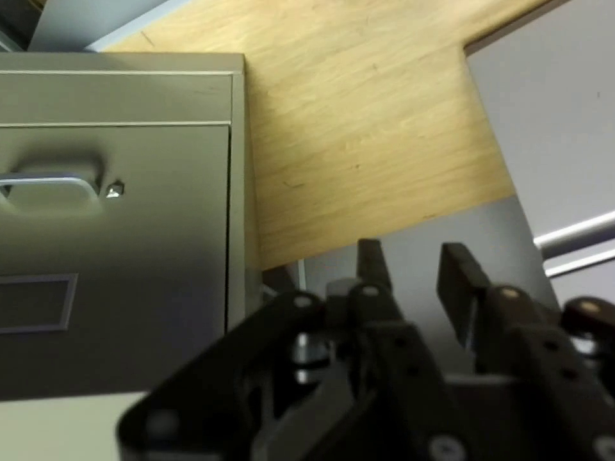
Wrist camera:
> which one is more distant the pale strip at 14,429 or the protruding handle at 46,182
protruding handle
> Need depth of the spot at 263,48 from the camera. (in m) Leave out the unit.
0.536
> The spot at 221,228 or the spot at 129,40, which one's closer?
spot at 221,228
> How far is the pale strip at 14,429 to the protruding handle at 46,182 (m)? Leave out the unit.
0.242
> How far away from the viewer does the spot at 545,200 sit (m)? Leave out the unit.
0.400
